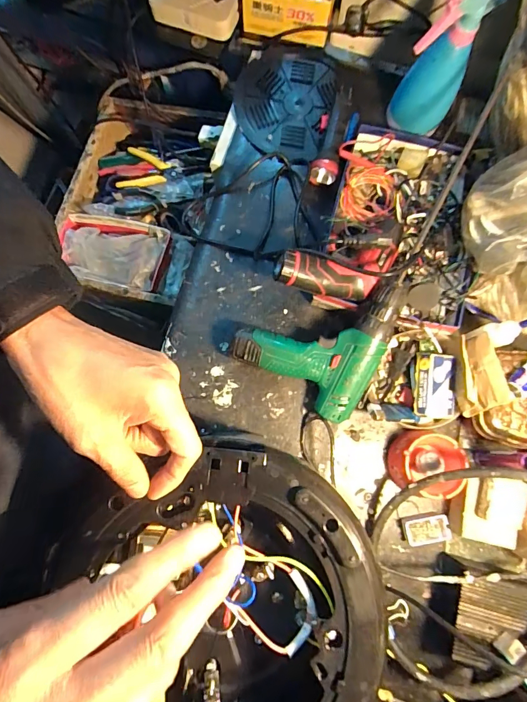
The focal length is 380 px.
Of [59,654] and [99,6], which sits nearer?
[59,654]

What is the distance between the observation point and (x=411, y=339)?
1.744 ft

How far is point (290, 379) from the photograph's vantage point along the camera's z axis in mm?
525

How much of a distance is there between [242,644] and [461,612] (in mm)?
263

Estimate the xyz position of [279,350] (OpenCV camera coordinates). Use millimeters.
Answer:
(20, 0, 489)

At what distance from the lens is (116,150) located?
0.770 m

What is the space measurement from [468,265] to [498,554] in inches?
15.04

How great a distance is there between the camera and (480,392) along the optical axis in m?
0.466

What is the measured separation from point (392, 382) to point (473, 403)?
0.326 feet

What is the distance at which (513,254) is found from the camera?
0.461m

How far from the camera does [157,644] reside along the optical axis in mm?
160

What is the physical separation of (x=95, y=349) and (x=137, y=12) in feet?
2.275

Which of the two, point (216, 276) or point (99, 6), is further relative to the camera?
point (99, 6)

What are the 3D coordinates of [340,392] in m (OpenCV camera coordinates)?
(0.096, 0.053, 0.476)

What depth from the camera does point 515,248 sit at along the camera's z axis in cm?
46.2

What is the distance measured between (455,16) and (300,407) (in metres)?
0.502

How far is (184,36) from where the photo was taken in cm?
67.0

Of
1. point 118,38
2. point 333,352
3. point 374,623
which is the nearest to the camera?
point 374,623

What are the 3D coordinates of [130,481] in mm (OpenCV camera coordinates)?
(-92, 91, 261)

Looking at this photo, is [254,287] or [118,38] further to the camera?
[118,38]

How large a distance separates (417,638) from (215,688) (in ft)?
0.957

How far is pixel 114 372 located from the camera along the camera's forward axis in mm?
234

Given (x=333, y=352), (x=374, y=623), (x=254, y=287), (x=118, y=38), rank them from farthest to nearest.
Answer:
1. (x=118, y=38)
2. (x=254, y=287)
3. (x=333, y=352)
4. (x=374, y=623)
